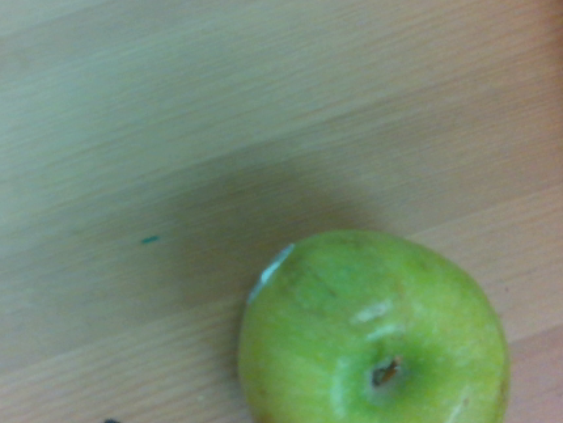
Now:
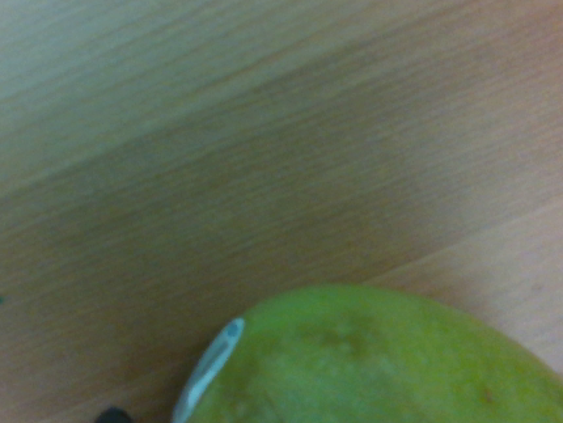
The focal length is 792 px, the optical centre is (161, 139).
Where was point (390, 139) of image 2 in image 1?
[400, 159]
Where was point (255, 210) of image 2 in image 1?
[316, 195]
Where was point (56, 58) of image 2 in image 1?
[206, 94]
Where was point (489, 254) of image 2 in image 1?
[456, 236]
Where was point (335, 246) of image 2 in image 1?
[363, 222]
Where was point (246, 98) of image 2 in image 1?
[316, 127]
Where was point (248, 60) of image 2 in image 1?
[318, 104]
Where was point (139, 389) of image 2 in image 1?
[236, 301]
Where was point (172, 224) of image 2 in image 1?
[265, 200]
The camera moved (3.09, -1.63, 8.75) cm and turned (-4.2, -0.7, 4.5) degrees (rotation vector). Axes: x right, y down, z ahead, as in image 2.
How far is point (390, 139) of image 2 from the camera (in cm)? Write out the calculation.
Same point in image 1: (400, 159)
Lens distortion: small
With the camera's turn undone = (400, 159) rotated by (4.2, 0.7, -4.5) degrees = (410, 82)
Parallax in y = 82 - 139 = -57 px
Pixels from centre = 82 - 139 = -57 px
Depth = (focal length * move down - pixels from centre * move ahead) / parallax = (792 * (-1.63) - (-57) * 8.75) / (-57) = (-1290.96 - (-498.75)) / (-57) = -792.21 / (-57) = 13.9 cm
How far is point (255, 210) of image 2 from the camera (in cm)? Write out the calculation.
Same point in image 1: (316, 195)
Lens distortion: small
With the camera's turn undone = (316, 195) rotated by (4.2, 0.7, -4.5) degrees = (327, 124)
Parallax in y = 124 - 210 = -86 px
Pixels from centre = 124 - 139 = -15 px
Depth = (focal length * move down - pixels from centre * move ahead) / parallax = (792 * (-1.63) - (-15) * 8.75) / (-86) = (-1290.96 - (-131.25)) / (-86) = -1159.71 / (-86) = 13.5 cm
